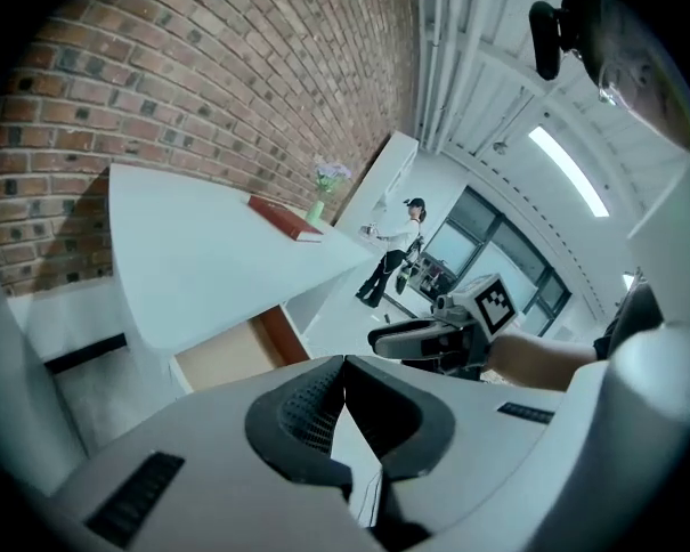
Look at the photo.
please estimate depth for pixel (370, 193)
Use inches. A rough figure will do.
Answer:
68 inches.
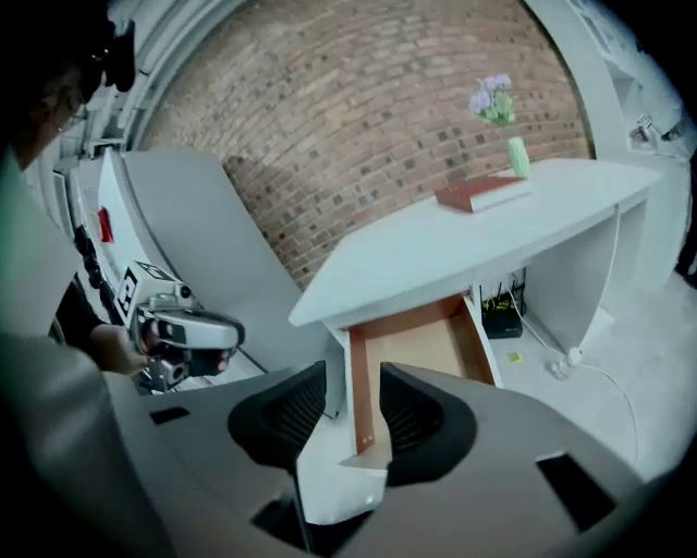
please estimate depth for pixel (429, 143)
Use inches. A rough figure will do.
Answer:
23 inches.
